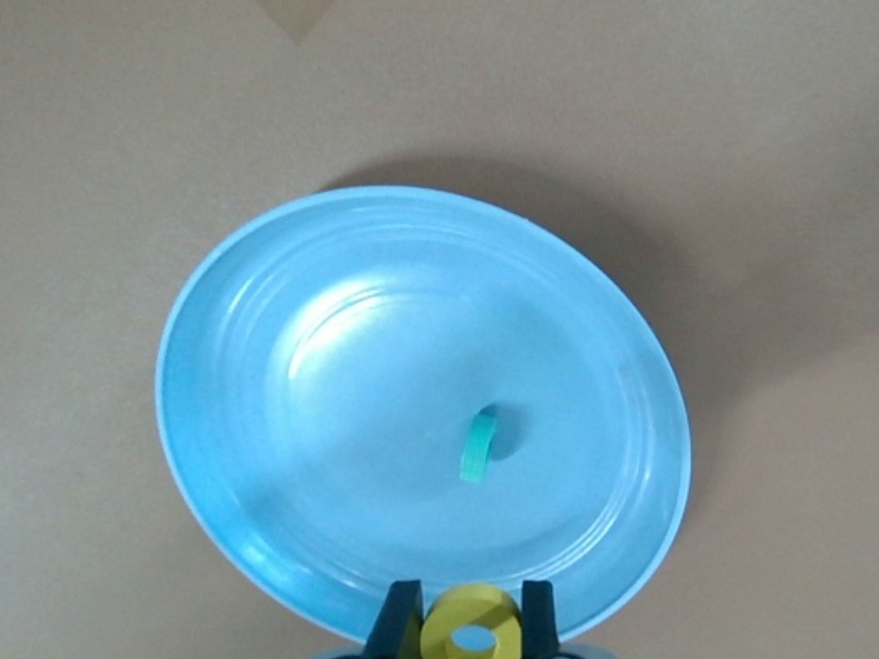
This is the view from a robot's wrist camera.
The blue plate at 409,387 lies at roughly 24.6 cm from the camera.
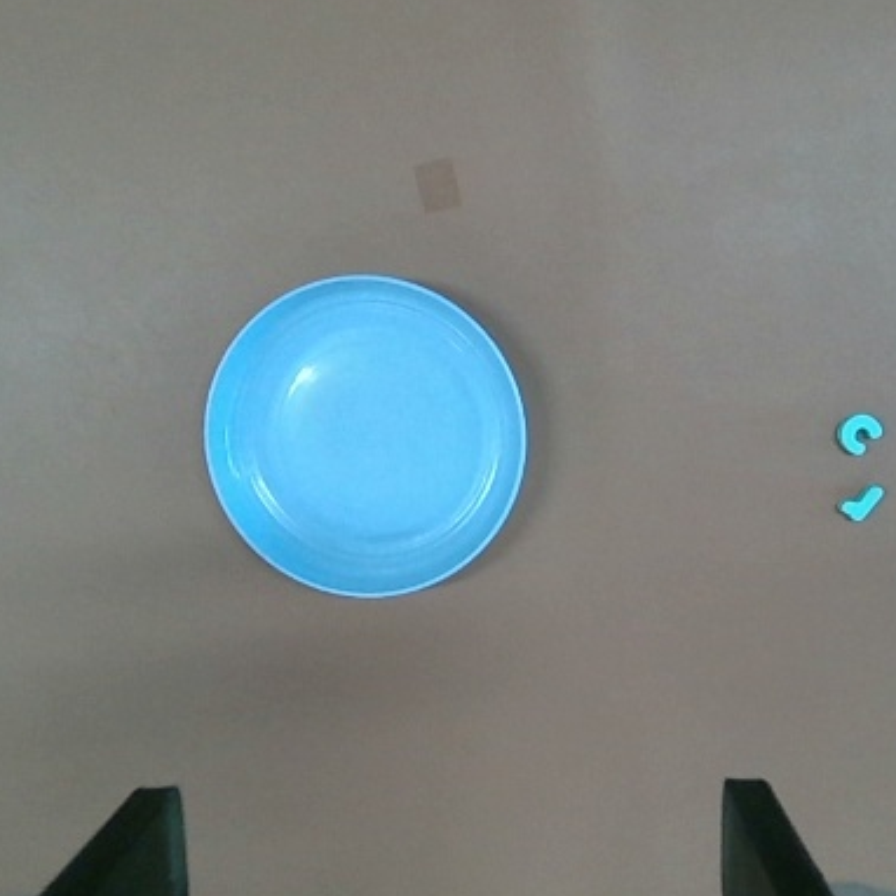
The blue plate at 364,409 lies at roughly 57.3 cm from the camera.
